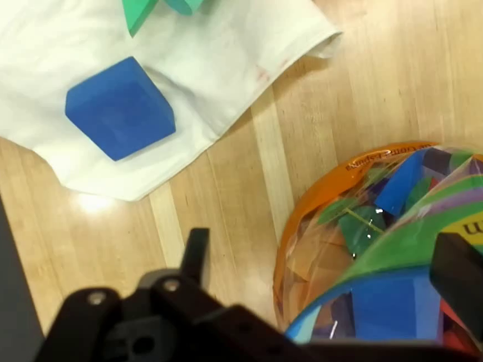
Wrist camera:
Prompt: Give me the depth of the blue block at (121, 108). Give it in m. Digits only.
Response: 0.382

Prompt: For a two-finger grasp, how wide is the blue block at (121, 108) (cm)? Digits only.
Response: 8.3

